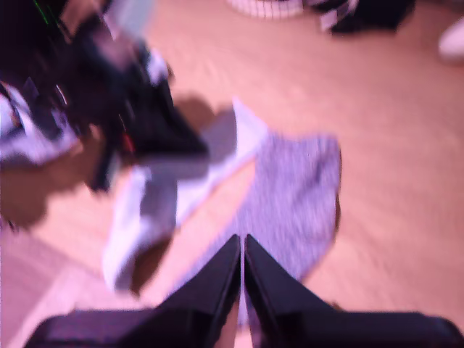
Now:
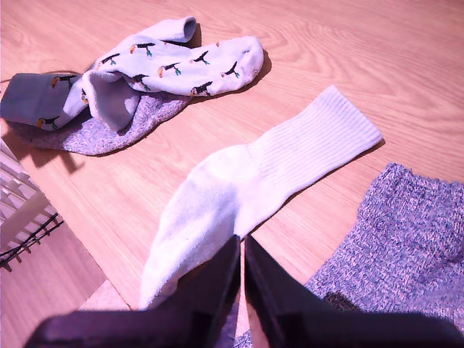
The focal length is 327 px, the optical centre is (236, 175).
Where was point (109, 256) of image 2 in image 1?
[70, 242]
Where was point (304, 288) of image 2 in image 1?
on the gripper
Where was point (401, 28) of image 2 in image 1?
[263, 46]
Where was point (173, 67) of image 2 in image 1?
hidden
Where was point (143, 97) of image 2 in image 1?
hidden
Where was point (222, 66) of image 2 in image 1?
hidden
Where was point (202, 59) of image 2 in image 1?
hidden
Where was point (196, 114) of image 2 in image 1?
hidden
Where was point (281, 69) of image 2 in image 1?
[184, 81]
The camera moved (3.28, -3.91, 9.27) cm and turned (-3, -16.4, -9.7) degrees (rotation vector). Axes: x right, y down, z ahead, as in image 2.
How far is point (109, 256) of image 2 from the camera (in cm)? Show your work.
In image 1: (70, 242)
Lens distortion: small
With the camera's turn undone = (70, 242) rotated by (3, 16.4, 9.7) degrees = (169, 200)
Parallax in x = 169 - 109 = 60 px
Pixels from centre = 169 - 236 = -67 px
Depth = (focal length * move right - pixels from centre * move ahead) / parallax = (327 * 3.28 - (-67) * 9.27) / 60 = (1072.56 - (-621.09)) / 60 = 1693.65 / 60 = 28.2 cm
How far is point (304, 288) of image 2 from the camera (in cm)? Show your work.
In image 1: it moves with the camera, so can't triangulate
Depth: about 8.9 cm
